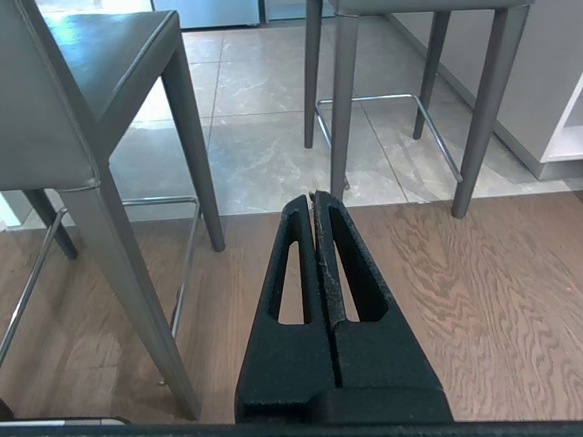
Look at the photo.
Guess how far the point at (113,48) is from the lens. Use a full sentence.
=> The z-distance from the camera to the point at (113,48) is 0.50 m.
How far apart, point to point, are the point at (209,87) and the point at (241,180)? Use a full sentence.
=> The distance from the point at (209,87) to the point at (241,180) is 0.75 m.
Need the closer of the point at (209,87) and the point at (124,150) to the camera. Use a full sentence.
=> In this photo, of the point at (209,87) and the point at (124,150), the one closer to the camera is the point at (124,150).
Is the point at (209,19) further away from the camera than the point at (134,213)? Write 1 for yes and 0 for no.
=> 1
